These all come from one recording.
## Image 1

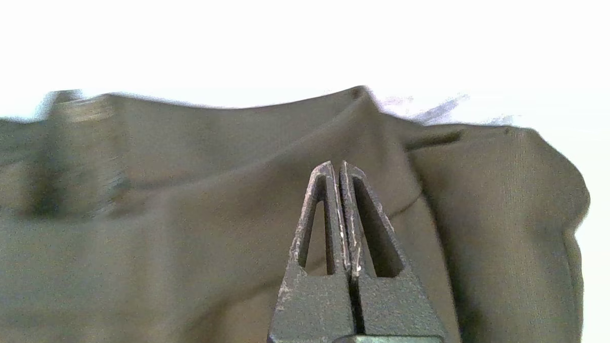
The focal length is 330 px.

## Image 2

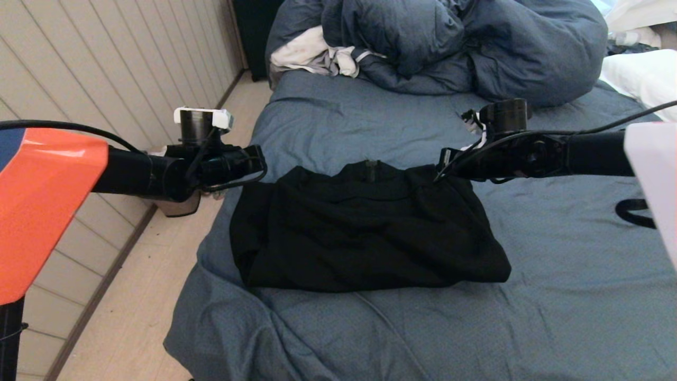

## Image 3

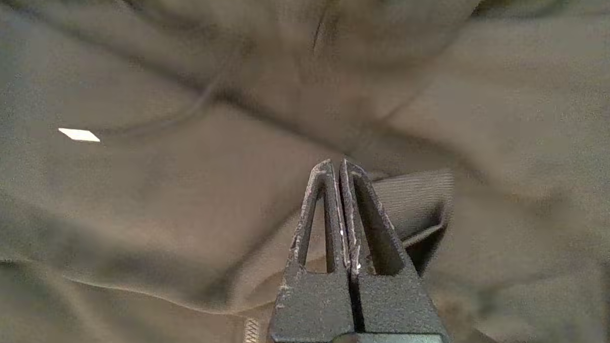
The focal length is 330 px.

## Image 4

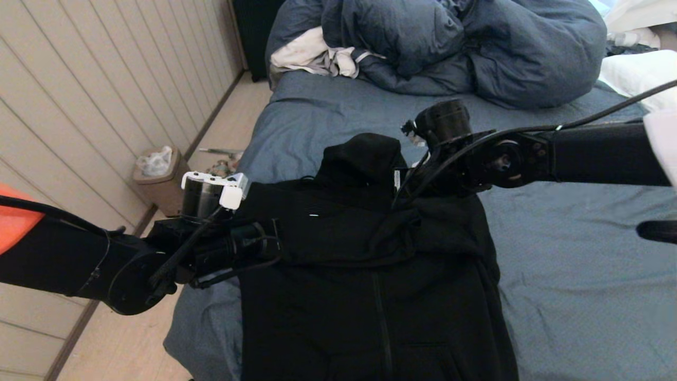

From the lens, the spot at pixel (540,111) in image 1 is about 18.5cm away.
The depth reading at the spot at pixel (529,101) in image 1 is 18.9cm.
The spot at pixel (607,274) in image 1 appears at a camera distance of 16.7cm.
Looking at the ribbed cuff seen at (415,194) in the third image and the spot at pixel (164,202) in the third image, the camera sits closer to the ribbed cuff seen at (415,194) in the third image.
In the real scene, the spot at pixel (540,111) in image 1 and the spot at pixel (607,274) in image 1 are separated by 9.3cm, point to point.
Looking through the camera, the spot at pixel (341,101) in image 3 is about 21.5cm away.
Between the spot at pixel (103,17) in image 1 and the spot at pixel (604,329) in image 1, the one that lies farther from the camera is the spot at pixel (103,17) in image 1.
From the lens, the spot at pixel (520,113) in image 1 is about 18.7cm away.
